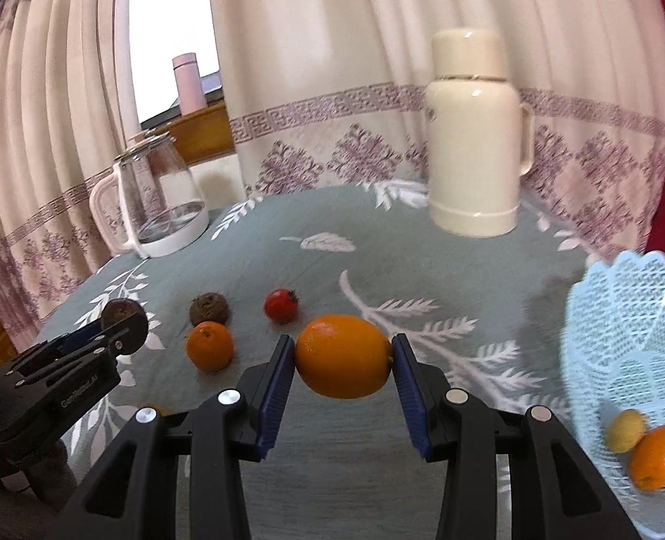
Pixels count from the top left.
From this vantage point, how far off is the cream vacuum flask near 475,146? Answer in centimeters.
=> The estimated depth of the cream vacuum flask near 475,146 from the camera is 26 cm.
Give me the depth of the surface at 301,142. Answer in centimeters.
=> The surface at 301,142 has a depth from the camera of 53 cm.
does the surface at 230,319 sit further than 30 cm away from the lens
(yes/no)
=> No.
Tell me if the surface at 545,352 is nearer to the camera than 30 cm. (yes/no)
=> Yes.
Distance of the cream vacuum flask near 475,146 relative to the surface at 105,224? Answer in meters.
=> The straight-line distance between the surface at 105,224 and the cream vacuum flask near 475,146 is 0.53 m.
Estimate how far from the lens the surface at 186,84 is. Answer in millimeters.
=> The surface at 186,84 appears at a camera distance of 502 mm.
